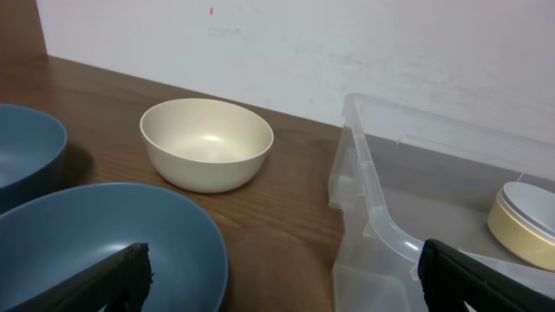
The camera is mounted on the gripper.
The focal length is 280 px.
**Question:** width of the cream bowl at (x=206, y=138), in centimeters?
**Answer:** 14.9 centimeters.

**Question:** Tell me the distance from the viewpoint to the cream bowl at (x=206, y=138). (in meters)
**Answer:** 0.437 meters.

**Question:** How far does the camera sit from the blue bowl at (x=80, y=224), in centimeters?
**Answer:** 24.6 centimeters.

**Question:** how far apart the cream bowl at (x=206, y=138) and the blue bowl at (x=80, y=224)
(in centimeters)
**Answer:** 22.0 centimeters.

